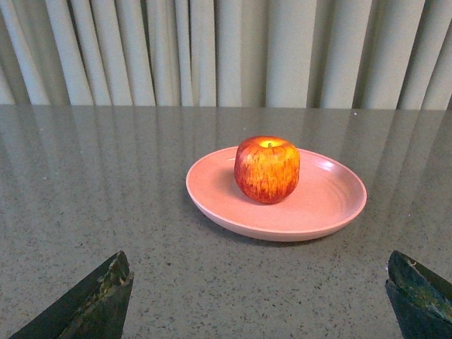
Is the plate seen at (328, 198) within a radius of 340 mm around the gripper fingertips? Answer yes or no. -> yes
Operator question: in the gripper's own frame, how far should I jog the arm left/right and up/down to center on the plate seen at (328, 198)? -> 107 mm right, then 111 mm down
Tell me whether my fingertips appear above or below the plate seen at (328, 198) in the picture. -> below
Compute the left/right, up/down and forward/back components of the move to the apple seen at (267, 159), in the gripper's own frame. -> 33 mm right, then 56 mm down, then 202 mm forward
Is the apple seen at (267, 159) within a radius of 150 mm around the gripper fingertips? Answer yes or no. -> no
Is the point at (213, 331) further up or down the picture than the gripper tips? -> down
